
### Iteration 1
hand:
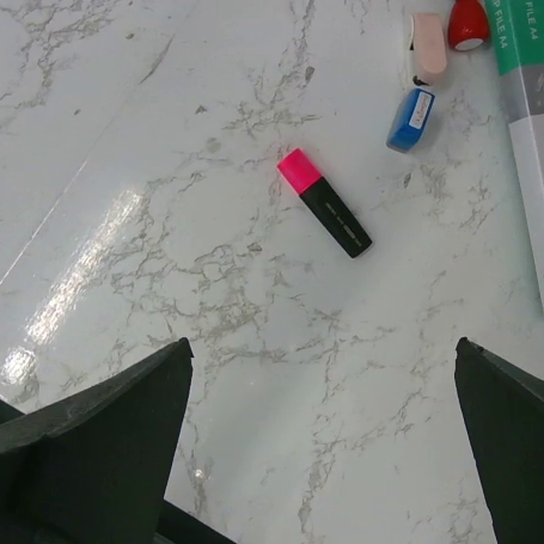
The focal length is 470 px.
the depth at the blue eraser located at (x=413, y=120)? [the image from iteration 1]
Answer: It's 37.5 cm away.

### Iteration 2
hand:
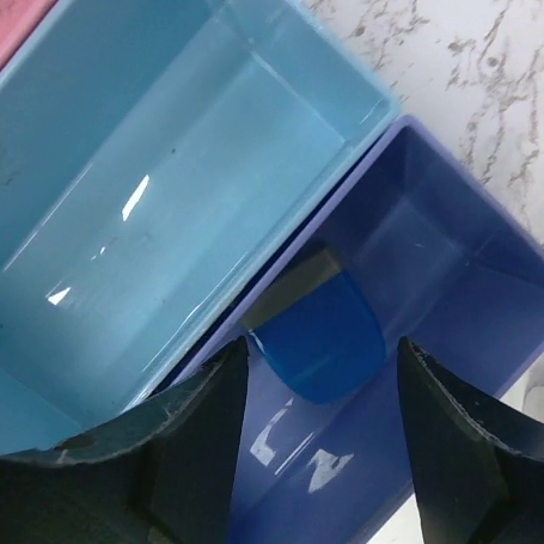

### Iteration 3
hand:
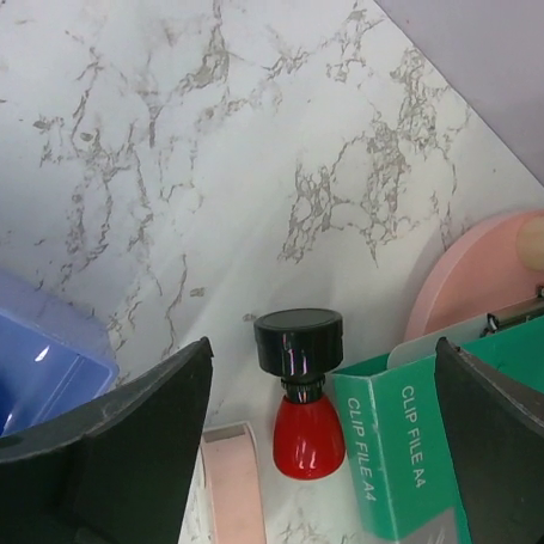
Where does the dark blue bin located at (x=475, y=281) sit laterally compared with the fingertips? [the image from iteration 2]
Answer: 5.9 cm to the right or so.
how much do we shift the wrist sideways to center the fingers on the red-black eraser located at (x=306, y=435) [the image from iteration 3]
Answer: 0.8 cm to the left, approximately.
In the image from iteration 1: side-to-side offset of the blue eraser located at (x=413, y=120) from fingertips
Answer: Roughly 7.2 cm to the right for the blue eraser located at (x=413, y=120).
